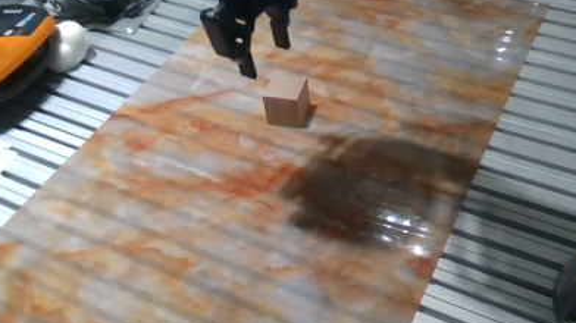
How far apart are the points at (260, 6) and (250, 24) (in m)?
0.029
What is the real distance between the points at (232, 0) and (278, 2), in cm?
7.2
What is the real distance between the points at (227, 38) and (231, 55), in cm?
2.1
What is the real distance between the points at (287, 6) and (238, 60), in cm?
9.8
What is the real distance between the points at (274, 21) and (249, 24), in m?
0.078
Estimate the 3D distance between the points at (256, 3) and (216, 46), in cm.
6.6
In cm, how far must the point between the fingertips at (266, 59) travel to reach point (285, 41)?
3.5
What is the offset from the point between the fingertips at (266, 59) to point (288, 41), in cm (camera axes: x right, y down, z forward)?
2.6, -2.4, 0.9
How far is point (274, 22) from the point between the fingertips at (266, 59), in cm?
4.6
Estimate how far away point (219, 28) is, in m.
0.733
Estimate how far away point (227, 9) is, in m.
0.743
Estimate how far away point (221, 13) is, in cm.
72.6
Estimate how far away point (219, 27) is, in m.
0.731
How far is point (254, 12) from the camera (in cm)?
76.4
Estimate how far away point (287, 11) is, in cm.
82.0
